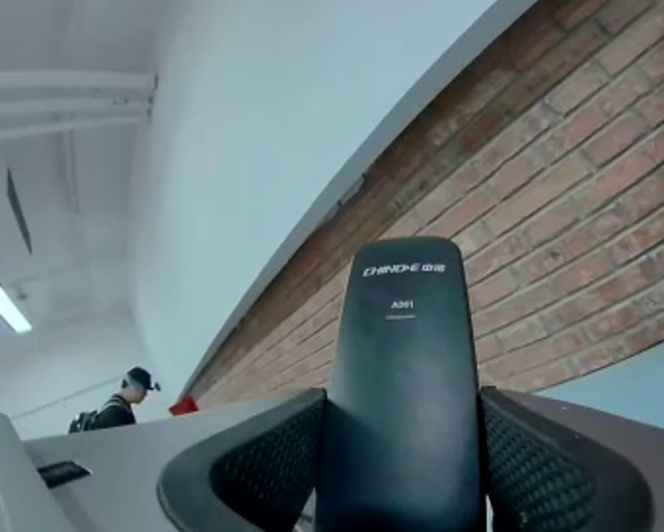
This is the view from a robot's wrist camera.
[INFO] spatial distance the handset at <402, 486> to the spot at pixel <380, 347>: 4 centimetres.
[INFO] range to the spot at pixel <217, 225>: 114 centimetres.
[INFO] measured distance the spot at pixel <230, 102> to the spot at pixel <462, 330>: 104 centimetres.
[INFO] the handset at <402, 486> observed depth: 8 centimetres.
[INFO] distance camera to the spot at pixel <569, 199>: 42 centimetres.
